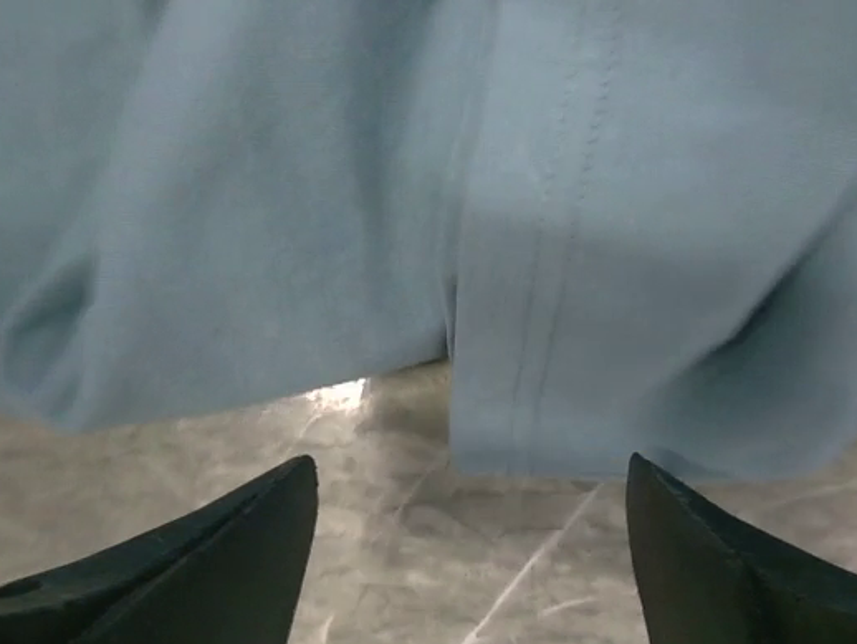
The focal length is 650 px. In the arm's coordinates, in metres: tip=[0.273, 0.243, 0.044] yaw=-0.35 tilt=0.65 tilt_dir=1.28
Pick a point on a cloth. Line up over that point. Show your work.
Cloth: at (674, 224)
Where the gripper would land: (476, 445)
Gap right in the picture ≈ 0.041 m
Gap up in the picture ≈ 0.055 m
Picture right, in the arm's axes = (cos(yaw), sin(yaw)) = (cos(-0.35), sin(-0.35)) = (0.939, -0.343)
Picture up, in the arm's axes = (-sin(yaw), cos(yaw)) = (0.343, 0.939)
Move = gap right · picture right + gap up · picture up = 0.041 · (0.939, -0.343) + 0.055 · (0.343, 0.939) = (0.057, 0.038) m
Goal = tip + move = (0.273, 0.243) + (0.057, 0.038) = (0.330, 0.281) m
Distance to move = √(0.057² + 0.038²) = 0.069 m
Lined up to begin with (within 0.02 m)? 0.069 ≥ 0.02, so no
